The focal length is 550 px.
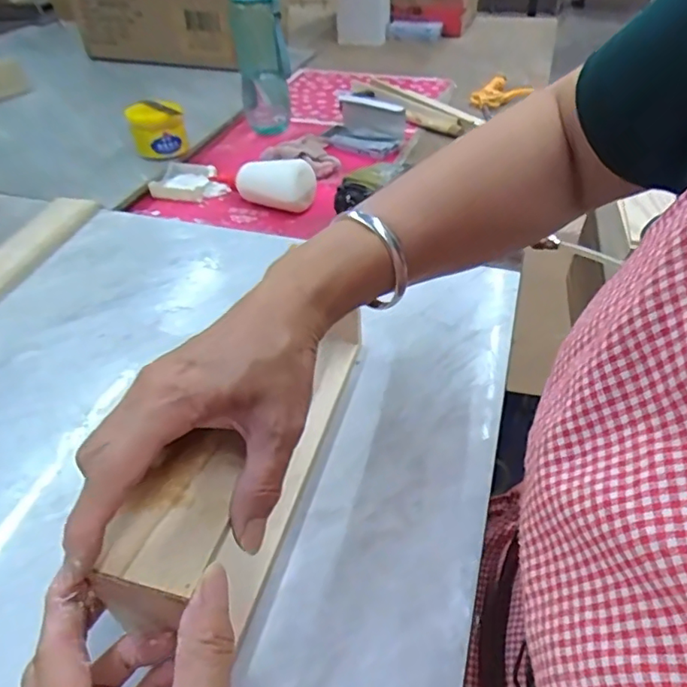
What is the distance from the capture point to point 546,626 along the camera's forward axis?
166mm

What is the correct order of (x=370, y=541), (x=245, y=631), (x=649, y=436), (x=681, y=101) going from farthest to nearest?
(x=370, y=541), (x=245, y=631), (x=681, y=101), (x=649, y=436)

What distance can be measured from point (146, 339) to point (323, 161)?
0.423 metres

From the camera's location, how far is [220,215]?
0.730 metres

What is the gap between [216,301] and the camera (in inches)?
21.98

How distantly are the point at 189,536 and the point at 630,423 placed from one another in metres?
0.193

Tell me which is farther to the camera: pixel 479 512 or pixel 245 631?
pixel 479 512

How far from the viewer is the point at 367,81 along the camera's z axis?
1.104 m

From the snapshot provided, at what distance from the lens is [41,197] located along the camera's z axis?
724 millimetres

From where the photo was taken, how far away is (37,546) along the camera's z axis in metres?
0.360

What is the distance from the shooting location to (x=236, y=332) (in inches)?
10.71

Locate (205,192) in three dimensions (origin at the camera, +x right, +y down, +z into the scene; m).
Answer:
(-0.193, -0.212, 0.772)

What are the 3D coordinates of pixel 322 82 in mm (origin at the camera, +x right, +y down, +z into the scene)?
(-42, -532, 1118)

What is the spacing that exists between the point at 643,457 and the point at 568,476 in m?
0.026

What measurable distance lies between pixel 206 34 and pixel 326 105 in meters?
0.308

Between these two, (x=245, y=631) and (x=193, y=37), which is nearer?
(x=245, y=631)

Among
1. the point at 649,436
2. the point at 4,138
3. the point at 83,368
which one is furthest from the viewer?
the point at 4,138

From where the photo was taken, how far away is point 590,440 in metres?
0.172

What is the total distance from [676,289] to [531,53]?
127.2 centimetres

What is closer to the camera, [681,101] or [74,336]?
[681,101]

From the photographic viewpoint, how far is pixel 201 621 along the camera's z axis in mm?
226

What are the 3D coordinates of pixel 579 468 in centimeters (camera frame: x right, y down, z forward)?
(7.4, 3.9, 17.0)

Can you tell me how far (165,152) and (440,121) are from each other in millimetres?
437
